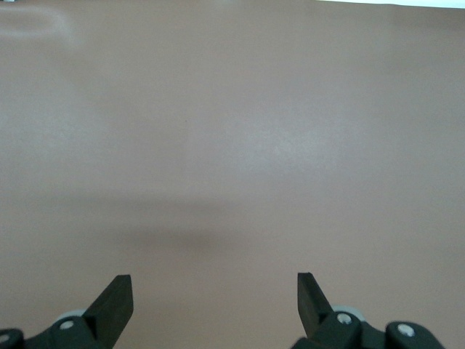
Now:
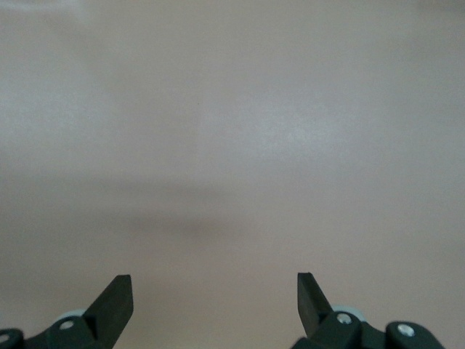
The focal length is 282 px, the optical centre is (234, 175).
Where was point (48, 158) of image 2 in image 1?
[39, 178]
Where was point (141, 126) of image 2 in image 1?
[130, 144]
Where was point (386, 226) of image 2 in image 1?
[375, 236]
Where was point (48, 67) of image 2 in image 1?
[39, 89]
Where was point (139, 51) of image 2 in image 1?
[127, 72]
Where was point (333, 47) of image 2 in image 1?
[315, 63]
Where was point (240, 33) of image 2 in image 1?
[224, 52]
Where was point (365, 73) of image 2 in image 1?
[347, 87]
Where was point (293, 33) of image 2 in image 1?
[276, 50]
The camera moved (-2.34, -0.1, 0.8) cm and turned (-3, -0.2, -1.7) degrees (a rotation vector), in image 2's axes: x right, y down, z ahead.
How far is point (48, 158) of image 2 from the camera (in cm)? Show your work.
Match in image 1: (39, 178)
Lens distortion: small
Without the rotation = (39, 178) rotated by (3, 0.2, 1.7) degrees = (40, 157)
Disparity in x = 40 - 48 = -8 px, too small to triangulate
Depth: about 62.5 cm
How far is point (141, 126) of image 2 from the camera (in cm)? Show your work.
Match in image 1: (130, 144)
Lens distortion: small
Without the rotation = (130, 144) rotated by (3, 0.2, 1.7) degrees = (132, 126)
Disparity in x = 132 - 141 = -9 px, too small to triangulate
Depth: about 61.5 cm
